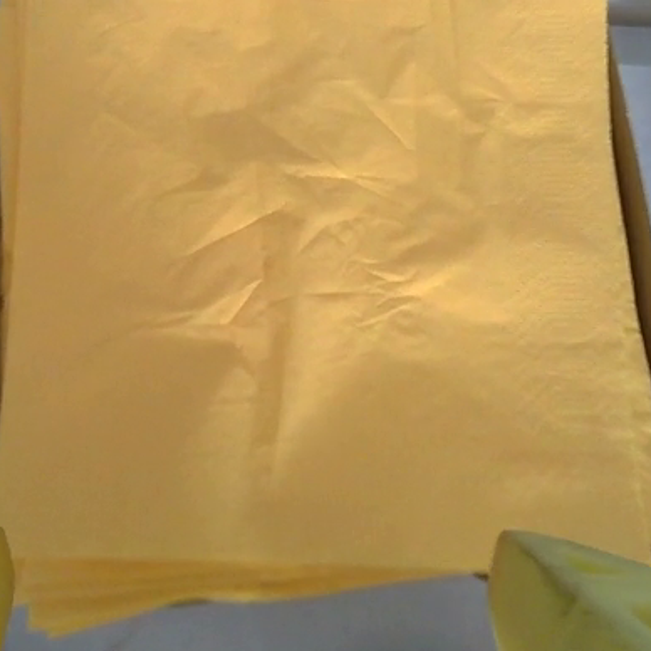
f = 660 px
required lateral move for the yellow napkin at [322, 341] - Right
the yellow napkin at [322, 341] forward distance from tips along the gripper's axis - 5 in
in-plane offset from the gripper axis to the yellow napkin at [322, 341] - Right by 1 in, then down by 1 in
